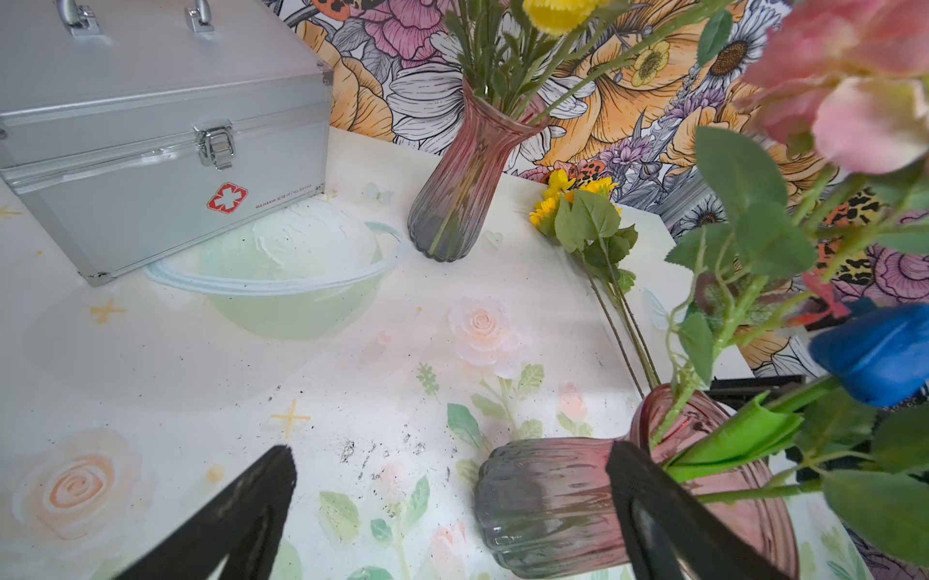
What is the two-direction offset between the gripper axis and the red emblem? Tell me briefly.
23.6 cm to the left and 0.5 cm up, roughly.
How far ahead of the fingertips, along the gripper's axis, is the big leaf at pixel x=737, y=166? Tell me briefly.
Approximately 7.9 cm.
For alignment with the big leaf at pixel x=737, y=166, is a left correction of the hand required? Yes or no?
No.
Measure the sideways offset of the yellow bloom at pixel x=562, y=22 from the jaws. Answer in a sentence.
It's 5.3 cm to the right.
how much further forward from the gripper tips to the red emblem
Tell me briefly.
Approx. 27.5 cm.
How far ahead of the fingertips, along the gripper's axis, is the yellow bloom at pixel x=562, y=22? Answer in a sentence.
That'd be 13.3 cm.
